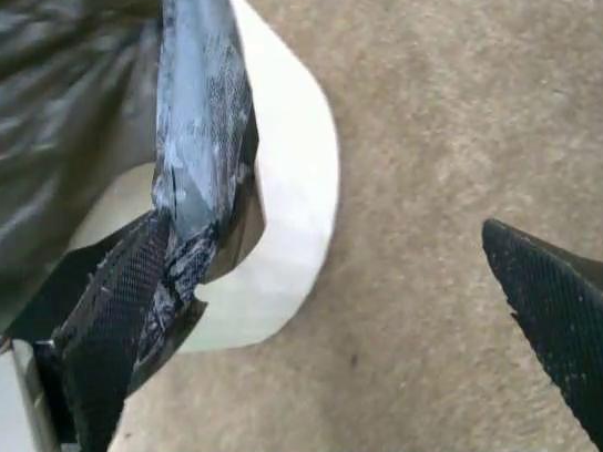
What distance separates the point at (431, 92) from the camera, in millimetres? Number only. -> 269
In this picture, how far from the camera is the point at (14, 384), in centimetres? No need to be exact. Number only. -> 6
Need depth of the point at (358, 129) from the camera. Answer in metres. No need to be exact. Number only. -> 0.31
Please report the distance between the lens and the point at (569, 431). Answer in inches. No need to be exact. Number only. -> 8
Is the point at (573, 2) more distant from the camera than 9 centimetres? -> Yes
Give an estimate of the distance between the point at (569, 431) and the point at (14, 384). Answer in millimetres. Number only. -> 238
